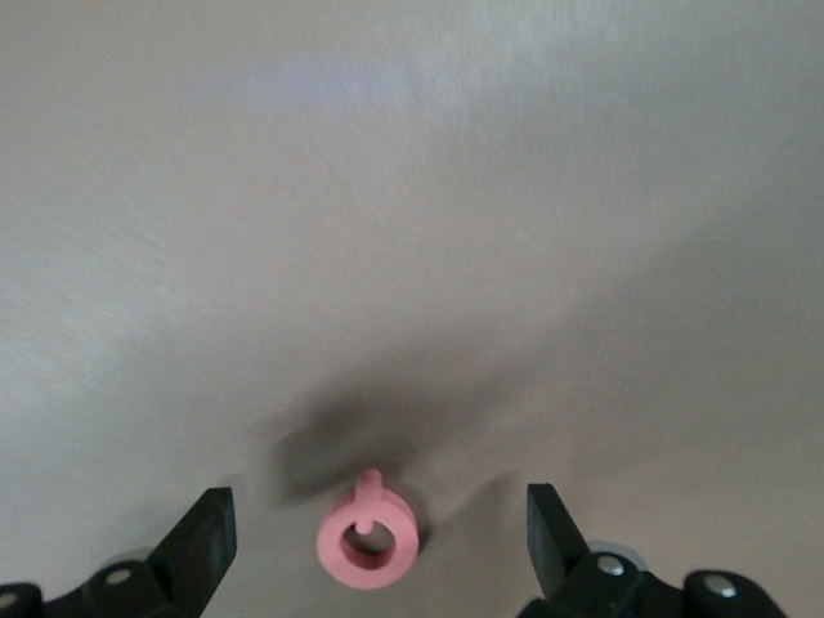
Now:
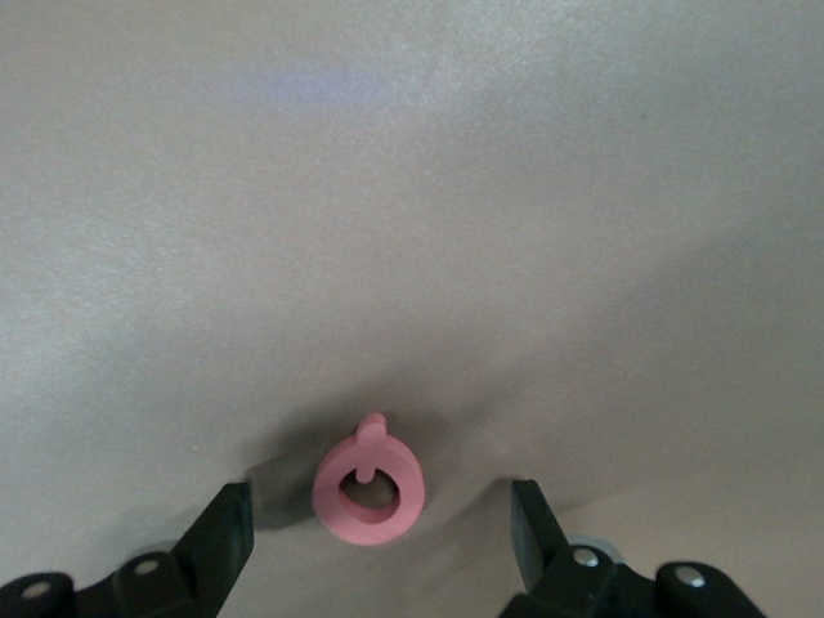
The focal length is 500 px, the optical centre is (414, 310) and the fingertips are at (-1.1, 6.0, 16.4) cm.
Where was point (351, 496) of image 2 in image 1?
[351, 542]
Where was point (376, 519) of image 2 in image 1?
[375, 564]
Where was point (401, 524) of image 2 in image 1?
[399, 569]
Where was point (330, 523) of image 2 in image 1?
[333, 570]
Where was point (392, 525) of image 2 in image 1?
[390, 570]
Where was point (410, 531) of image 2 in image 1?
[408, 574]
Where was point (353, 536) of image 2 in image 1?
[354, 581]
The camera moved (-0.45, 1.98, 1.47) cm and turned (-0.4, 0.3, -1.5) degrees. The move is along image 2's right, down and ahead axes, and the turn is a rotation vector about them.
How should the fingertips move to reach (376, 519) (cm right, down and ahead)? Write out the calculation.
Match in image 1: (375, 564)
Lens distortion: small
Corrected for the turn = (375, 564) rotated by (0.4, -0.3, 1.5) degrees = (366, 559)
Disparity in y = 559 − 519 = 40 px
Pixels from centre = 559 − 310 = 249 px
Depth = (focal length × move down − pixels from centre × move ahead) / disparity = (500 × 1.98 − 249 × 1.47) / 40 = (990 − 366.03) / 40 = 623.97 / 40 = 15.6 cm
Right of the camera = (x − centre x) × depth / focal length = (376 − 414) × 15.6 / 500 = -1.2 cm
Down from the camera = (y − centre y) × depth / focal length = (519 − 310) × 15.6 / 500 = 6.5 cm
From the fingertips = (right, down, depth) − fingertips = (-1.2, 6.5, 15.6) − (-1.1, 6.0, 16.4) = (-0.1, 0.5, -0.8) cm
Between the fingers? yes
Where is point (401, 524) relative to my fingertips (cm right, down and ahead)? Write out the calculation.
Match in image 1: (399, 569)
Lens distortion: small
Corrected for the turn = (399, 569) rotated by (0.4, -0.3, 1.5) degrees = (390, 564)
Disparity in y = 564 − 524 = 40 px
Pixels from centre = 564 − 310 = 254 px
Depth = (focal length × move down − pixels from centre × move ahead) / disparity = (500 × 1.98 − 254 × 1.47) / 40 = (990 − 373.38) / 40 = 616.62 / 40 = 15.4 cm
Right of the camera = (x − centre x) × depth / focal length = (401 − 414) × 15.4 / 500 = -0.4 cm
Down from the camera = (y − centre y) × depth / focal length = (524 − 310) × 15.4 / 500 = 6.6 cm
From the fingertips = (right, down, depth) − fingertips = (-0.4, 6.6, 15.4) − (-1.1, 6.0, 16.4) = (0.7, 0.6, -1.0) cm
Between the fingers? yes
